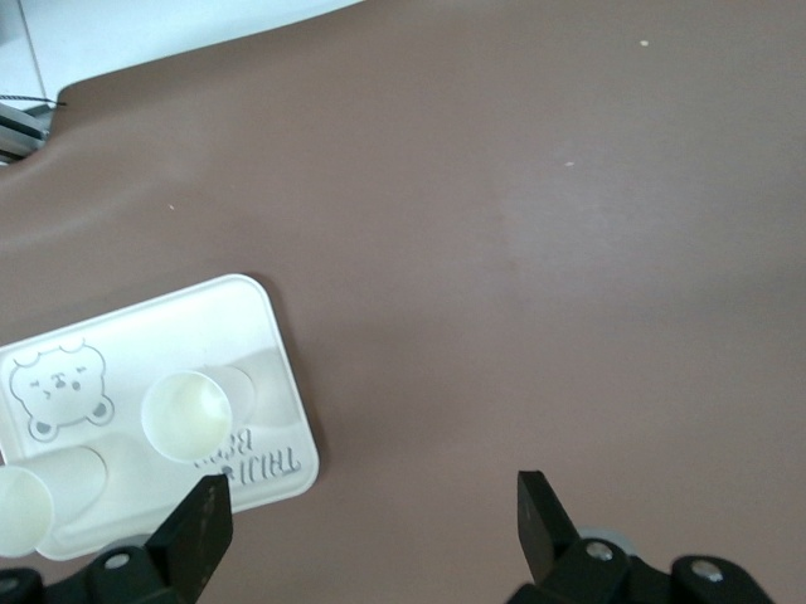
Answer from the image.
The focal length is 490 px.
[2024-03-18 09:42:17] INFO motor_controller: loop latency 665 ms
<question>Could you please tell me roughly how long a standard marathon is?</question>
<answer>A standard marathon is about 42.2 kilometres long.</answer>
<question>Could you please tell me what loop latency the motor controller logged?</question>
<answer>665 ms</answer>
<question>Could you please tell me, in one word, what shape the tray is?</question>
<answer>Rectangular</answer>
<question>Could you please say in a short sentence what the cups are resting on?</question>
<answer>The cups are resting on the white tray.</answer>
<question>the 3d offset from hand to the tray at pixel (271,316) in hand frame
Reply in plain English.</question>
<answer>0.115 m to the left, 0.013 m up and 0.306 m forward.</answer>
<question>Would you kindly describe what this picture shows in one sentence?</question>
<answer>A white tray with a cartoon bear on it holds two white cups on a brown surface, with black gripper parts at the bottom edge.</answer>
